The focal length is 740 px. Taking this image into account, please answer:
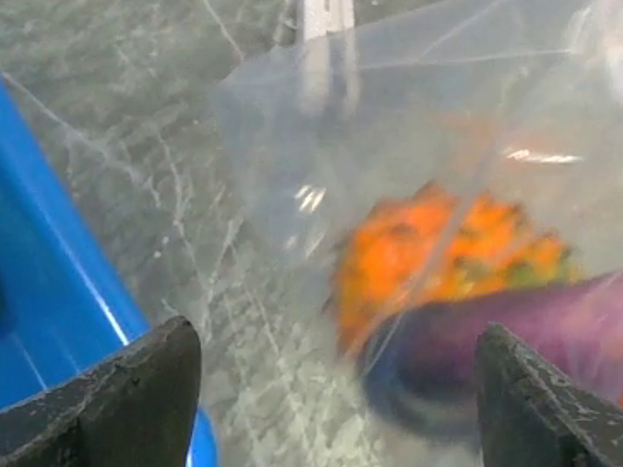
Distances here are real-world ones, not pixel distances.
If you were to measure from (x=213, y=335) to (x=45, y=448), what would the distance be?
0.355 m

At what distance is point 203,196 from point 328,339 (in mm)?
119

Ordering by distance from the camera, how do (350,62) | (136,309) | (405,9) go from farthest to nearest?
(405,9), (350,62), (136,309)

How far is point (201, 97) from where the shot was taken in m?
0.502

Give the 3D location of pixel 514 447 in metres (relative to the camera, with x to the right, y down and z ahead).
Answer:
(0.029, 0.031, 0.104)

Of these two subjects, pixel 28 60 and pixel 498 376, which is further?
pixel 28 60

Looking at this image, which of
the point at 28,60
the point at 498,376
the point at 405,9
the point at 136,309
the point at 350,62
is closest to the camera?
the point at 498,376

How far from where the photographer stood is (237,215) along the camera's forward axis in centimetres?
47.2

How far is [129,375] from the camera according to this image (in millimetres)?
109

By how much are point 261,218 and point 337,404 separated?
0.412 feet

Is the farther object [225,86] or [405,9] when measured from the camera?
[405,9]

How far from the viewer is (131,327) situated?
0.977 ft

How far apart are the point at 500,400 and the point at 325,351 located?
0.341m

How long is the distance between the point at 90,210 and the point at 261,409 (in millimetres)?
155

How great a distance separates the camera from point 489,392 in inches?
4.82

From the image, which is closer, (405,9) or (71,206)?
(71,206)

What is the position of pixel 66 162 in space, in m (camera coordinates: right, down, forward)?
(-0.146, -0.043, 0.457)

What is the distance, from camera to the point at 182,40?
517mm

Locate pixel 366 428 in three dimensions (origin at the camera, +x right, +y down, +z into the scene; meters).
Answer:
(0.033, 0.115, 0.435)

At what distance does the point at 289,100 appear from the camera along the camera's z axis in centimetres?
52.0

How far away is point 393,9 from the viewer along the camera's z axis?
22.93 inches

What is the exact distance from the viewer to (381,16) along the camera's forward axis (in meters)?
0.577

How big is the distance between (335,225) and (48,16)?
232 mm
